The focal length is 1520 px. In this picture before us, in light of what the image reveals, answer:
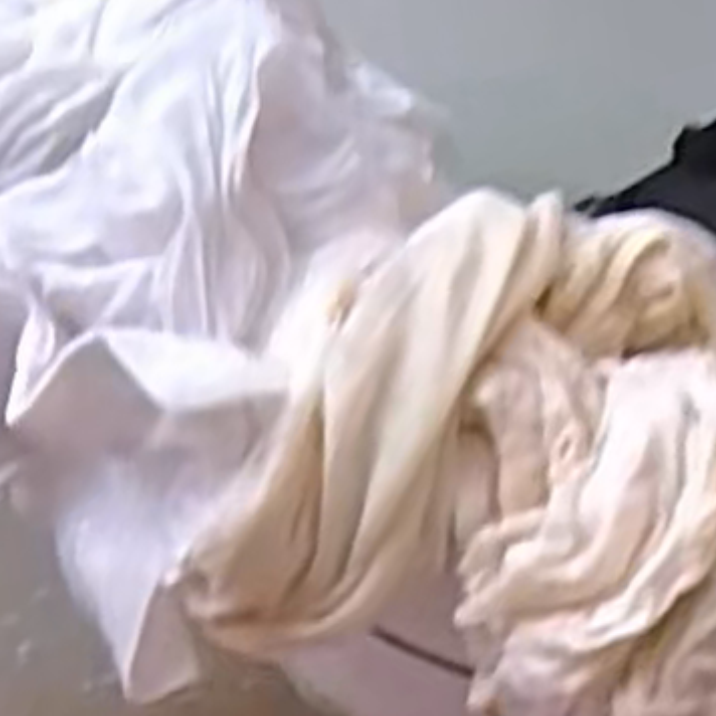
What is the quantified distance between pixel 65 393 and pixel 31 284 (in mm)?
26

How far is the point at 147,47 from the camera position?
30.0cm

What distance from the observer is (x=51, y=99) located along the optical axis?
30.0cm

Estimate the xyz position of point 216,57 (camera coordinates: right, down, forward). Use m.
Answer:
(-0.028, -0.059, 0.295)

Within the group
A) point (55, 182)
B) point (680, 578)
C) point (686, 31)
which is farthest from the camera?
point (686, 31)

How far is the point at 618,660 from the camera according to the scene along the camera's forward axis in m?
0.27

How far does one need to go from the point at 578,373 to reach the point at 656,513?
0.03 m

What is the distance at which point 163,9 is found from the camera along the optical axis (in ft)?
1.00

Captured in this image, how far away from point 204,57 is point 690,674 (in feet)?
0.48

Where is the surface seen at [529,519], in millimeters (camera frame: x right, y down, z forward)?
(31, 29, 279)

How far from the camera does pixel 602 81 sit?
1.671 feet

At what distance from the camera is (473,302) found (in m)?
0.28

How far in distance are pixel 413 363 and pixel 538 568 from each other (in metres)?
0.04

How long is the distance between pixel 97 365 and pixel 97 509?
0.05 m

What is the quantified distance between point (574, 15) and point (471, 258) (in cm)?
24.6

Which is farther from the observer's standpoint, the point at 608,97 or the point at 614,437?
the point at 608,97

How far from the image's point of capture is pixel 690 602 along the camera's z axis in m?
0.27

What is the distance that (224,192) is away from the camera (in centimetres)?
29.0

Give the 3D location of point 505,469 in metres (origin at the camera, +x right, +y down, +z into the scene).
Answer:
(0.027, 0.020, 0.278)

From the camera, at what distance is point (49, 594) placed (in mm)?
568

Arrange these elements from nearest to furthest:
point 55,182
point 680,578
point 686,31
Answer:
1. point 680,578
2. point 55,182
3. point 686,31

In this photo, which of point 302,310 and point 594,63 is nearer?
point 302,310

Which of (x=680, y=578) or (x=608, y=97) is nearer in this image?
(x=680, y=578)
